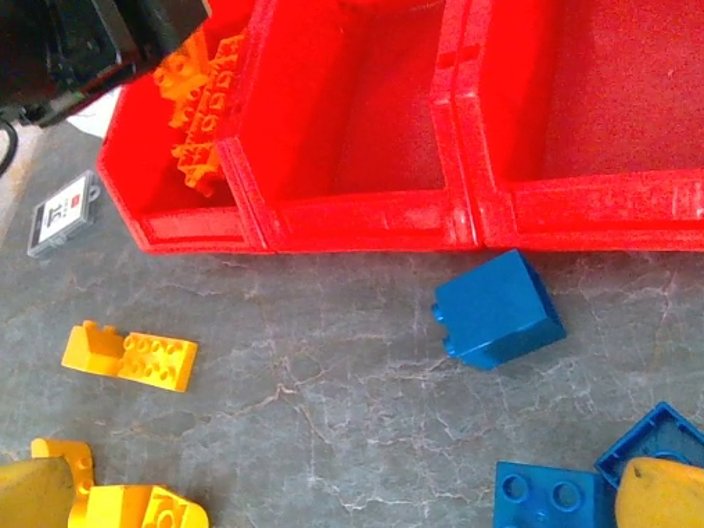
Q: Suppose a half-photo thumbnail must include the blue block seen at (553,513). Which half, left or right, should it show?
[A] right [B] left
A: A
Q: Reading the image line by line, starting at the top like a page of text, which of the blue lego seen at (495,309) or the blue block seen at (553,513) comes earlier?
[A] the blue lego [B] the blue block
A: A
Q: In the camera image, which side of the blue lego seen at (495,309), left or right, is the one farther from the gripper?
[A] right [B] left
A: A
